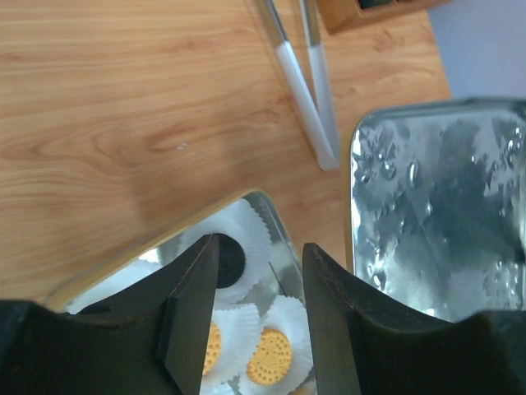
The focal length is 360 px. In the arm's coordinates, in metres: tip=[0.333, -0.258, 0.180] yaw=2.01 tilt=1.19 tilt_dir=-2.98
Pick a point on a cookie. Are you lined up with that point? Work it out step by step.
Cookie: pixel (269, 362)
Spot straight below the gripper: (147, 261)
Error right in the image ≈ 0.118 m
Error up in the image ≈ -0.085 m
Image right, in the arm's axes = (cos(yaw), sin(yaw)) = (cos(2.01), sin(2.01)) = (-0.425, 0.905)
Image up, in the arm's axes = (-sin(yaw), cos(yaw)) = (-0.905, -0.425)
Move = error right * image right + error up * image up = 0.118 * (-0.425, 0.905) + (-0.085) * (-0.905, -0.425) = (0.027, 0.143) m
Target = tip + move = (0.333, -0.258) + (0.027, 0.143) = (0.360, -0.115) m
Distance to move = sqrt(0.027^2 + 0.143^2) = 0.146 m
Lined up (within 0.02 m)? 0.146 >= 0.02, so no
